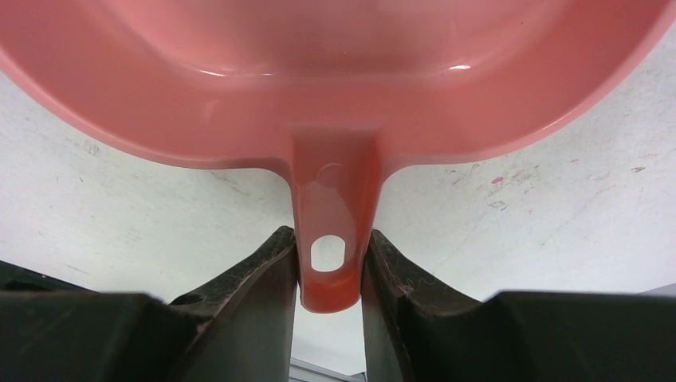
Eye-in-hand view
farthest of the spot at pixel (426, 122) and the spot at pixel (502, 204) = The spot at pixel (502, 204)
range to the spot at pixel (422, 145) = 0.097 meters
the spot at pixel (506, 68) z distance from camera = 0.103 meters
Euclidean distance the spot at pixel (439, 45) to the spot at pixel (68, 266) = 0.195 meters
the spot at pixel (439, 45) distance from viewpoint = 0.103 meters
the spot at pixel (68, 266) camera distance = 0.170 meters
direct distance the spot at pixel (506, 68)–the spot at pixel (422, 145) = 0.037 meters
